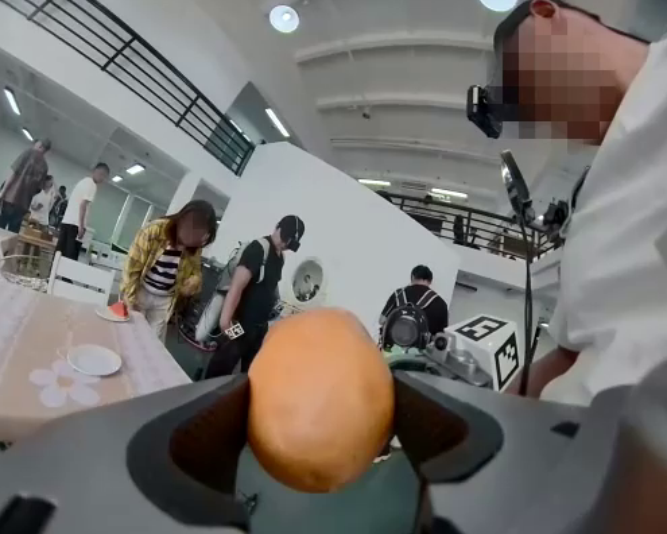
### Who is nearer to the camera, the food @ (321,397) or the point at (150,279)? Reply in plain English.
When the food @ (321,397) and the point at (150,279) are compared by distance to the camera, the closer is the food @ (321,397).

